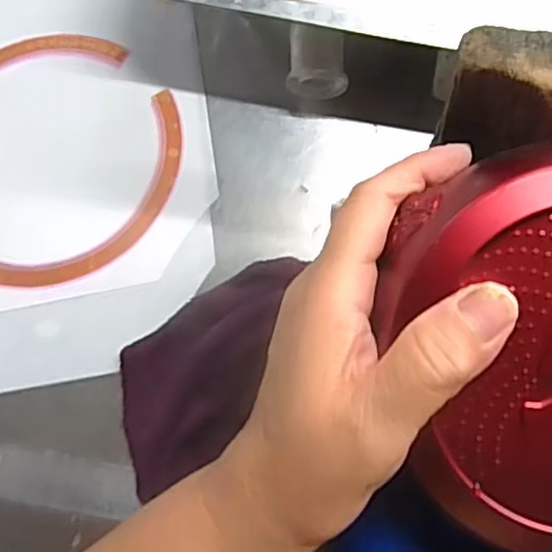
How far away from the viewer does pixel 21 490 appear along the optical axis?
1.115 feet

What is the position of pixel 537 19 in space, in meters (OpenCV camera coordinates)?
(0.125, -0.123, 0.294)

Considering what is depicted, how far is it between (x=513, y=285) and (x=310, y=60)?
17.6cm

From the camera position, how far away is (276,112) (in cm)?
35.9

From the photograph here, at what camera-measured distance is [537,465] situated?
0.710 feet

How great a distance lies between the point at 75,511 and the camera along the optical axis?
1.105ft

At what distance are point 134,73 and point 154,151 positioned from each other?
0.049m

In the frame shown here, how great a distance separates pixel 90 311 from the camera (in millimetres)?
352

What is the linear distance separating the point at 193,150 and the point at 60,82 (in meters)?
0.083

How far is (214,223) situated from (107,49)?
118 millimetres

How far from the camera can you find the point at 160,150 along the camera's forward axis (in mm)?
362

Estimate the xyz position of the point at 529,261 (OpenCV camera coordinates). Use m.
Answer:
(0.079, -0.005, 0.201)

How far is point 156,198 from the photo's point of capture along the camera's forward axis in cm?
35.9

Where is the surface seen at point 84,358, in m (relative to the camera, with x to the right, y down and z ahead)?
(-0.091, 0.037, 0.349)

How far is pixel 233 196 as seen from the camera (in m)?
0.355

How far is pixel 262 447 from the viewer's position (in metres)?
0.222

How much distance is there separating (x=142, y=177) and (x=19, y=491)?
0.156 meters
